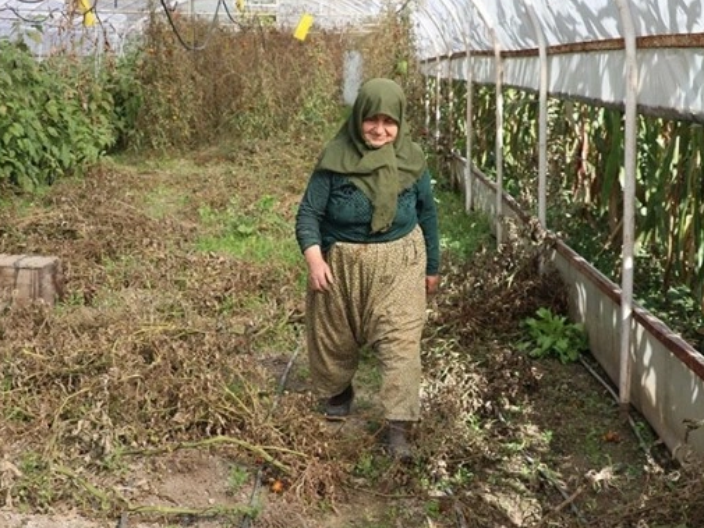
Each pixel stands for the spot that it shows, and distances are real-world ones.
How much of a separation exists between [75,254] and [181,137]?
6.92 m

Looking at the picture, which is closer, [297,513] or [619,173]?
[297,513]

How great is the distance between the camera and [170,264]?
7186 millimetres

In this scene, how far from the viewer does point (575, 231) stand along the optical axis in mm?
6823

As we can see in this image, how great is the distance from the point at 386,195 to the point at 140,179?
25.9 feet

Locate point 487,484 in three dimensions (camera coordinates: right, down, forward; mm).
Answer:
(502, 818, 3853)

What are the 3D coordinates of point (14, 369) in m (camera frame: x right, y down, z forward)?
(-1.46, 0.46, 4.58)

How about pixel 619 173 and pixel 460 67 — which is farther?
pixel 460 67

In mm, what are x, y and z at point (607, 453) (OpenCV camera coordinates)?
(1037, 771, 4196)

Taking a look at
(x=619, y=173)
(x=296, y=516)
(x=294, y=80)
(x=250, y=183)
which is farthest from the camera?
(x=294, y=80)

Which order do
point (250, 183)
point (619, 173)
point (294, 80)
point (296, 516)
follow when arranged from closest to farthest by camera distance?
point (296, 516)
point (619, 173)
point (250, 183)
point (294, 80)

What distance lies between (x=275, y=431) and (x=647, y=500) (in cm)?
161

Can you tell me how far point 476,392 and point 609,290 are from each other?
0.87 m

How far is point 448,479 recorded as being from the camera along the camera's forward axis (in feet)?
12.7

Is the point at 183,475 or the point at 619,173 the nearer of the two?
the point at 183,475

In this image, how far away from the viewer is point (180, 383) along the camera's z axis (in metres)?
4.30

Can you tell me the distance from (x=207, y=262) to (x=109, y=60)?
758 centimetres

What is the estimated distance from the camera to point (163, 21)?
47.0 ft

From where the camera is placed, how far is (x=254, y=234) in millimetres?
8570

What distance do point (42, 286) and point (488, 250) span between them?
9.26ft

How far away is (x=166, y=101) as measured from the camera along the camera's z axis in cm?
1378

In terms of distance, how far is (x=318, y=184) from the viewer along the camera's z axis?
414 centimetres

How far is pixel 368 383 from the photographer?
16.8ft
